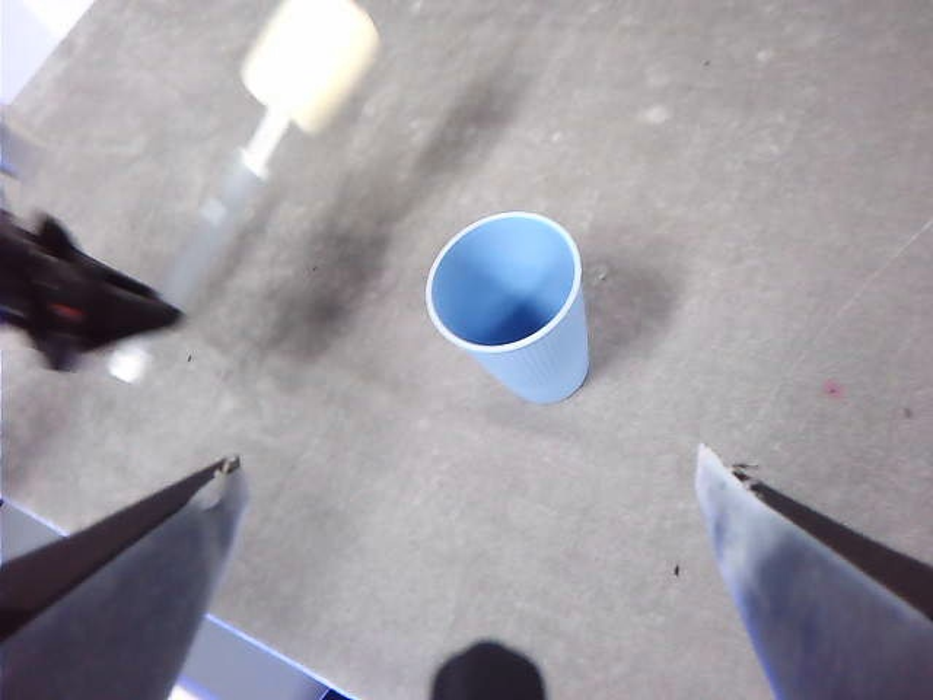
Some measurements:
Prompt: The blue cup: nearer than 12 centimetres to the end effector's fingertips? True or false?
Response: False.

